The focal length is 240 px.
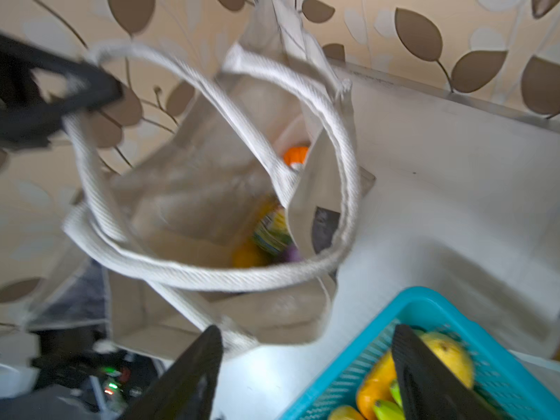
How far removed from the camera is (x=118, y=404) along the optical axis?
1.463 ft

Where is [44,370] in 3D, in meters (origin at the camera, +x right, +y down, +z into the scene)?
(-0.330, 0.212, 0.386)

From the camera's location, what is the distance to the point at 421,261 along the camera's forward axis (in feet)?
1.124

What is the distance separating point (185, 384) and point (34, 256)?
769mm

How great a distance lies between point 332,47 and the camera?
58.6 centimetres

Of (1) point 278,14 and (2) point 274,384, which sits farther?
(2) point 274,384

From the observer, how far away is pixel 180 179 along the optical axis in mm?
286

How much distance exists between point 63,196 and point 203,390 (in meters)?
0.690

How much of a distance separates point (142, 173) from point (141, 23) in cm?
44.8

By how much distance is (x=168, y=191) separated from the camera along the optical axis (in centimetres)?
28.0

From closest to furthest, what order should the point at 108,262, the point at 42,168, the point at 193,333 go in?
the point at 108,262 < the point at 193,333 < the point at 42,168

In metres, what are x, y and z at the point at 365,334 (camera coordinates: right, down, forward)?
(0.096, 0.129, 0.254)

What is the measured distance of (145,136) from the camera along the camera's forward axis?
0.637m

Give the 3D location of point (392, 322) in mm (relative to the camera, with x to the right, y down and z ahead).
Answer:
(128, 118, 254)

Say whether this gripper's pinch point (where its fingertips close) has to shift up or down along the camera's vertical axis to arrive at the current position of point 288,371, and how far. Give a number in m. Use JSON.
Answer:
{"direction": "down", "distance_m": 0.184}

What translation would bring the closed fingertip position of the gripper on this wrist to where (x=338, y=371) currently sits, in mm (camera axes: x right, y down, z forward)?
(54, 114, 156)

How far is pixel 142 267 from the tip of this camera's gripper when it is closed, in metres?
0.119

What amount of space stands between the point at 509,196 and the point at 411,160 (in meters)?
0.155

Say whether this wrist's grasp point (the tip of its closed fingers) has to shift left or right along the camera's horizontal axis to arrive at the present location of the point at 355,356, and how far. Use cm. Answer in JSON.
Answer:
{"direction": "right", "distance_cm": 7.2}

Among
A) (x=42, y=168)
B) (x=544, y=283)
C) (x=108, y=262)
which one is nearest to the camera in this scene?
(x=108, y=262)

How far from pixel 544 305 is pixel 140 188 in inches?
19.66

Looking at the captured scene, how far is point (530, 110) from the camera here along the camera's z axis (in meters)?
0.358

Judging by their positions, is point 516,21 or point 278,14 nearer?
point 278,14

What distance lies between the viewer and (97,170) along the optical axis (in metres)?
0.189

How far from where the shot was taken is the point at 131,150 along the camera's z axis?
2.079ft

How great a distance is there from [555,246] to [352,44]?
0.530 m

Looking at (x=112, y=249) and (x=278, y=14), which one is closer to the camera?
(x=112, y=249)
